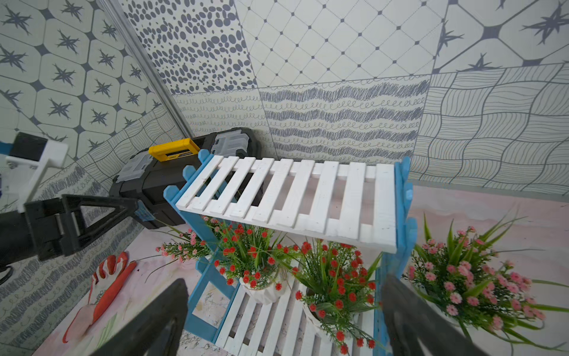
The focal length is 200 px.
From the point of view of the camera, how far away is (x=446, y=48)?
0.367 meters

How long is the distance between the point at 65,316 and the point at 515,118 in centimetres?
116.3

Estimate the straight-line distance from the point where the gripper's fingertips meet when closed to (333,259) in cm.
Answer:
20.7

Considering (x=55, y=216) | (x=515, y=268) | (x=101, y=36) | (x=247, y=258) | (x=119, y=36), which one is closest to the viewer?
(x=55, y=216)

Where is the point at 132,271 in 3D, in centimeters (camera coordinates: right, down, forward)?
(-41.3, 24.9, 55.2)

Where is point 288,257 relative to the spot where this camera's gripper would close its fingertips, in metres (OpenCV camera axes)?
(0.010, 0.069, 0.216)

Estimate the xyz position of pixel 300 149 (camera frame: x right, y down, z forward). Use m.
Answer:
(0.061, -0.077, 0.661)

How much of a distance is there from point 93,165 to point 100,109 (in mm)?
151

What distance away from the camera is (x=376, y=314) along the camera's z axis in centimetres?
34.5

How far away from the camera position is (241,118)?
67.6 centimetres

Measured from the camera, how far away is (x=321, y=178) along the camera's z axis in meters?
0.244

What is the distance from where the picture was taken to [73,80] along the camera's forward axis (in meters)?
0.517

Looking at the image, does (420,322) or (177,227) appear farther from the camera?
(177,227)

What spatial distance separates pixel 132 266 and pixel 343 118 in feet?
2.266

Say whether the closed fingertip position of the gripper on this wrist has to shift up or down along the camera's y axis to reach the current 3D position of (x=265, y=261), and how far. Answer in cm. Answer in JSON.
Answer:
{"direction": "down", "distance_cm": 7.7}

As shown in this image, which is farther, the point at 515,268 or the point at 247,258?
the point at 515,268

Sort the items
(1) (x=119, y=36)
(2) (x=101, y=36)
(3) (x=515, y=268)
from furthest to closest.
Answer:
(1) (x=119, y=36) → (2) (x=101, y=36) → (3) (x=515, y=268)

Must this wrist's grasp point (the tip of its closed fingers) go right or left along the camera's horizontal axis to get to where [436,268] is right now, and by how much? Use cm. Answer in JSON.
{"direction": "right", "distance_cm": 21.7}

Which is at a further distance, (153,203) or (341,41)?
(153,203)

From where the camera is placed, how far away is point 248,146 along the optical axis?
1.848 feet

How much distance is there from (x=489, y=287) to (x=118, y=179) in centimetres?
77.8

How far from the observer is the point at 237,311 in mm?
406

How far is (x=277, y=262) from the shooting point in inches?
12.05

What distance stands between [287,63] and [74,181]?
2.097 ft

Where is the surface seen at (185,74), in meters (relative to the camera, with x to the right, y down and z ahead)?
(-0.315, -0.303, 0.650)

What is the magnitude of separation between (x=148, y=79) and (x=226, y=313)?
722 millimetres

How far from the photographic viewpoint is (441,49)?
0.371m
